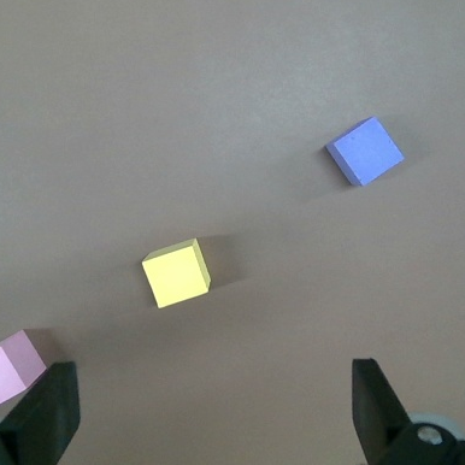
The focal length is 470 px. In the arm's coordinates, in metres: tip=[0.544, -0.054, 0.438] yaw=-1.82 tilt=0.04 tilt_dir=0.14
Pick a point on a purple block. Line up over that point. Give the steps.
Purple block: at (363, 152)
Where the gripper would land: (241, 217)
Gap right in the picture: about 0.143 m
Gap up in the picture: about 0.081 m
Picture right, in the arm's axes = (cos(yaw), sin(yaw)) = (cos(-1.82), sin(-1.82)) = (-0.247, -0.969)
Picture up, in the arm's axes = (-sin(yaw), cos(yaw)) = (0.969, -0.247)
Move = gap right * picture right + gap up * picture up = 0.143 * (-0.247, -0.969) + 0.081 * (0.969, -0.247) = (0.043, -0.159) m
New position = tip + move = (0.544, -0.054) + (0.043, -0.159) = (0.587, -0.213) m
Length of the move = sqrt(0.043^2 + (-0.159)^2) = 0.165 m
Lined up already (within 0.02 m)? 0.165 >= 0.02, so no
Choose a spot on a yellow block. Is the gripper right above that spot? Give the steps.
Yellow block: at (176, 270)
Where the gripper would land: (241, 217)
Gap right in the picture: about -0.077 m
Gap up in the picture: about -0.054 m
Picture right, in the arm's axes = (cos(yaw), sin(yaw)) = (cos(-1.82), sin(-1.82)) = (-0.247, -0.969)
Picture up, in the arm's axes = (-sin(yaw), cos(yaw)) = (0.969, -0.247)
Move = gap right * picture right + gap up * picture up = -0.077 * (-0.247, -0.969) + (-0.054) * (0.969, -0.247) = (-0.033, 0.088) m
New position = tip + move = (0.544, -0.054) + (-0.033, 0.088) = (0.511, 0.034) m
Length of the move = sqrt((-0.033)^2 + 0.088^2) = 0.094 m
Lined up (within 0.02 m)? 0.094 >= 0.02, so no
